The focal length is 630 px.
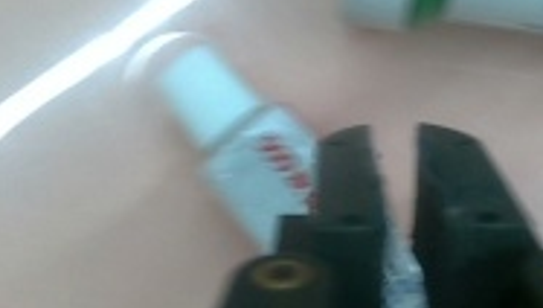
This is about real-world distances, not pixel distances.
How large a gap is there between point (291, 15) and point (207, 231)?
48 mm

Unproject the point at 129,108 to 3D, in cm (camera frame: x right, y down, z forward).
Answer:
(-2.9, -0.9, 13.8)

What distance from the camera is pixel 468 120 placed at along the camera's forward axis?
0.130 metres

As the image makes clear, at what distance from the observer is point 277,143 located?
0.118 m

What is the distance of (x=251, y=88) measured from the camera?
13.5 centimetres

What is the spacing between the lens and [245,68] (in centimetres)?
13.6

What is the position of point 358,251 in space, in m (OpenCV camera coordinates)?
(0.011, 0.012, 0.078)

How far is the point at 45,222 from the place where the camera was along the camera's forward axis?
139 mm

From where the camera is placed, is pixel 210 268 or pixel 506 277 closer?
pixel 506 277

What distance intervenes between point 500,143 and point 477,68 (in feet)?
0.054

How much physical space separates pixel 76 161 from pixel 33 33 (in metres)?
0.028

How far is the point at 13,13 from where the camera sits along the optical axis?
14.2 cm

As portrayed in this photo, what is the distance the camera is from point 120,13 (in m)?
0.139

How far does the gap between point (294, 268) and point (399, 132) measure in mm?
65

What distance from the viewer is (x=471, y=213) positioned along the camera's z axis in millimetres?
78

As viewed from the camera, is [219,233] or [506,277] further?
[219,233]

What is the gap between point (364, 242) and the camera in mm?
78

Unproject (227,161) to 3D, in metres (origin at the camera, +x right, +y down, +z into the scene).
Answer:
(-0.008, 0.002, 0.122)

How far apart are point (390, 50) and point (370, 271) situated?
0.067m

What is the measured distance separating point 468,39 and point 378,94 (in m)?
0.022
